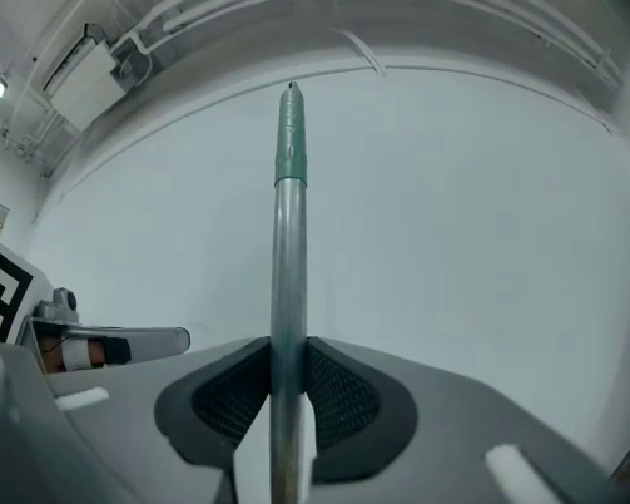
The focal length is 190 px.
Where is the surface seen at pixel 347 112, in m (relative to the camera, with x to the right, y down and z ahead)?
(0.119, -0.463, 0.547)

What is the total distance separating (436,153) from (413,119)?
0.514ft

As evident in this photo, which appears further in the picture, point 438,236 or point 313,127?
point 313,127

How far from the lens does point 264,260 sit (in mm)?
416

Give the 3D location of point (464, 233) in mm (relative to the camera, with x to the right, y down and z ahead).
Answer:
(344, -40, 385)

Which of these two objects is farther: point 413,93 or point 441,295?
point 413,93

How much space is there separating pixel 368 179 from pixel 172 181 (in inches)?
26.04

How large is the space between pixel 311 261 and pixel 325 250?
1.51 inches

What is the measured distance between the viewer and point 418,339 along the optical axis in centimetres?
33.3

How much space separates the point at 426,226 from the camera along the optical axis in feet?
1.311

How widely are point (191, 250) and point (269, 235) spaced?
9.07 inches

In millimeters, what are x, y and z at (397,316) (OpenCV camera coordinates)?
(162, 125, 351)

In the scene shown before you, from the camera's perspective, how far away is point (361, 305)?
365mm

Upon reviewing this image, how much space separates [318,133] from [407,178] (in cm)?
29.4

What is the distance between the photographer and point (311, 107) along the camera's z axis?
0.576m

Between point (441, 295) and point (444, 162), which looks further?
point (444, 162)

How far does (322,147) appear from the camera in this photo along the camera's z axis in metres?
0.504

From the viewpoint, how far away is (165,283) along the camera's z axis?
0.423 m

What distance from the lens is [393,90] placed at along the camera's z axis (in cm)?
57.0

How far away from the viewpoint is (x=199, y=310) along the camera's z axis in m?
0.392

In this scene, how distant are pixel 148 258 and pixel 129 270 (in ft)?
0.332
